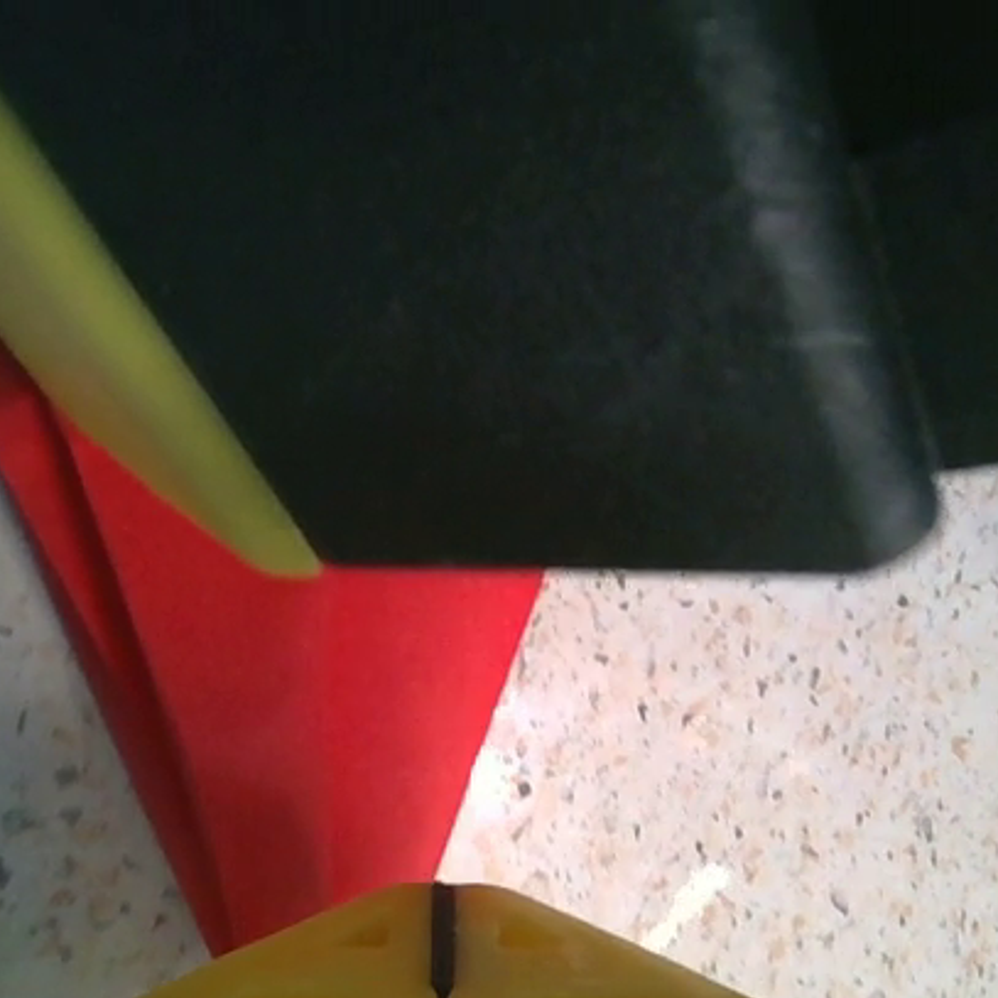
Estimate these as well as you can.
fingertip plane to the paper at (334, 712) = 1.9 centimetres
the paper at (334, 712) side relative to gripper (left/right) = left
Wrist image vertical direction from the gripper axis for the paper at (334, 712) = up
